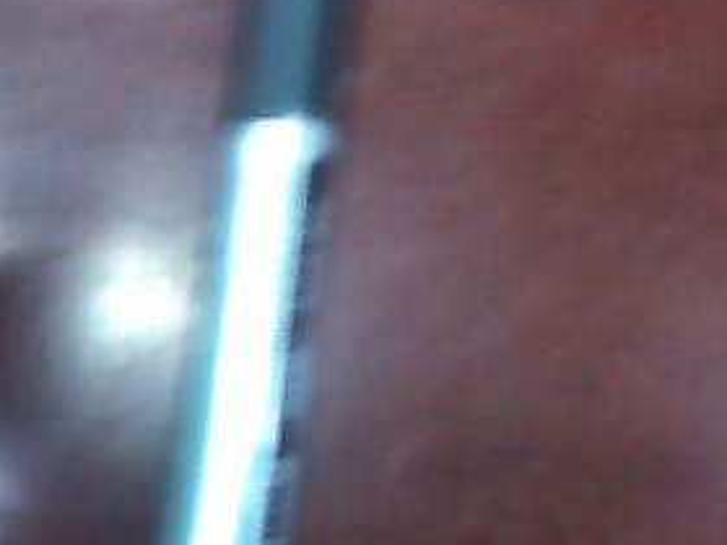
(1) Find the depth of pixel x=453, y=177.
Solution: 4.7 in.
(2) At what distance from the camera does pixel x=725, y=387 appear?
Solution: 4.6 in.
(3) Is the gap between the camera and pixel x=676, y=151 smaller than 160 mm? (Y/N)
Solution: Y.
